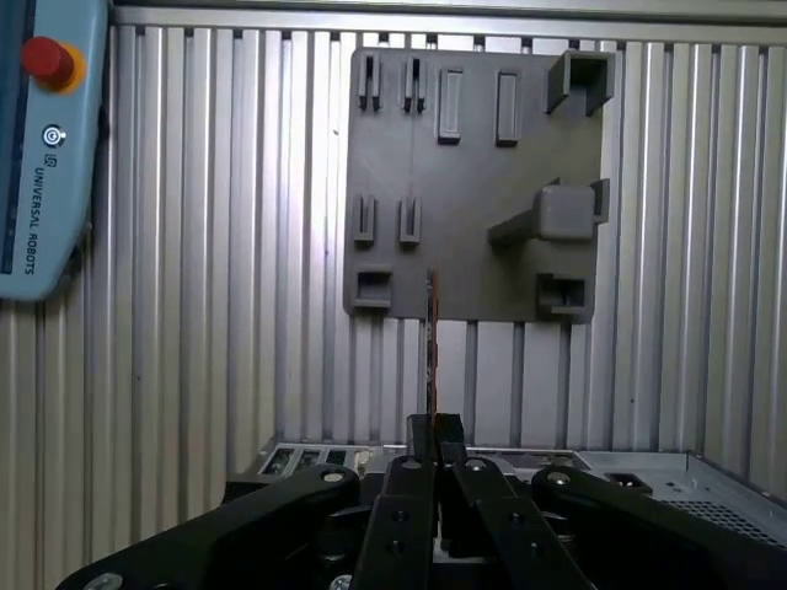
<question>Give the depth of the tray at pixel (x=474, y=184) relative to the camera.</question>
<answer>About 15.4 in.</answer>
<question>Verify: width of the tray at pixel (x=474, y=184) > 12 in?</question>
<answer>No.</answer>
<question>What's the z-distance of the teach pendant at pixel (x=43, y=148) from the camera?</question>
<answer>About 13.8 in.</answer>
